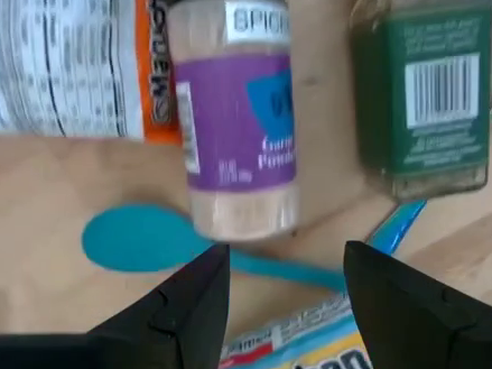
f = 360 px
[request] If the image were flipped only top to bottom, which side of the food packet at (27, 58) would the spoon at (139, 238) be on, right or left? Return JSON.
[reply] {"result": "right"}
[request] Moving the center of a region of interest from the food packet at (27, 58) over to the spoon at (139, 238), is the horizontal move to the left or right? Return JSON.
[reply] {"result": "right"}
